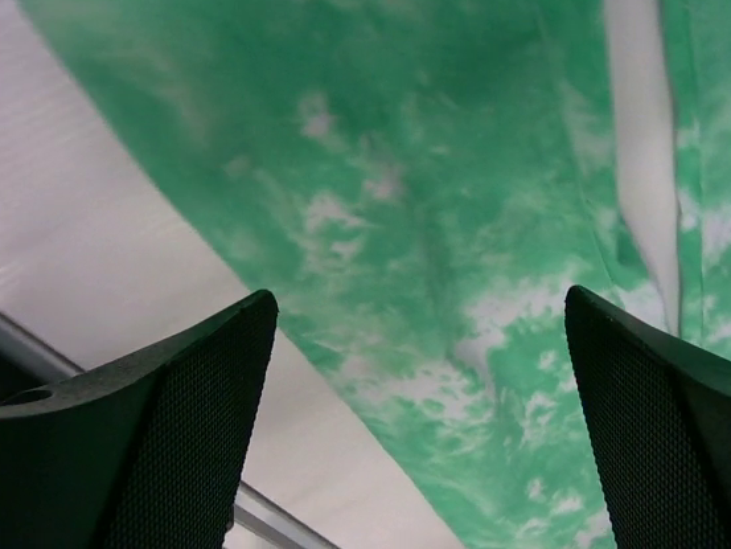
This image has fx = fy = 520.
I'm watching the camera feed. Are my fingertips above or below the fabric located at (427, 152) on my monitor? Below.
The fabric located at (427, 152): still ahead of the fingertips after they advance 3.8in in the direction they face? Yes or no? No.
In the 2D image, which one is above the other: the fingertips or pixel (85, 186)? Pixel (85, 186).
